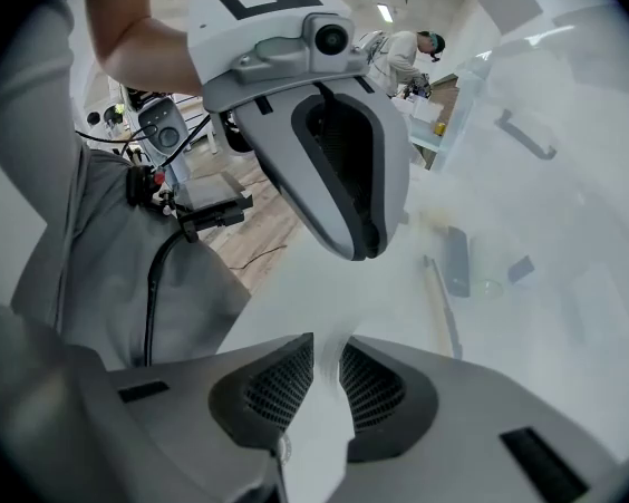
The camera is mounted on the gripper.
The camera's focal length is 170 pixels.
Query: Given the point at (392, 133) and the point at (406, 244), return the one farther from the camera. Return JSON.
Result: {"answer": "point at (406, 244)"}
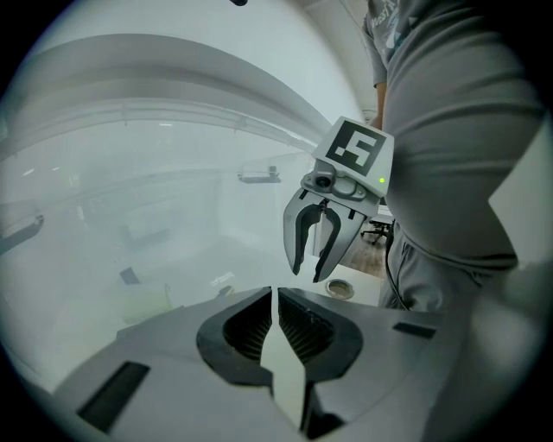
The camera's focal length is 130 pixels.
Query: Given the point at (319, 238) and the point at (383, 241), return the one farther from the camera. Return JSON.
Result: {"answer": "point at (383, 241)"}
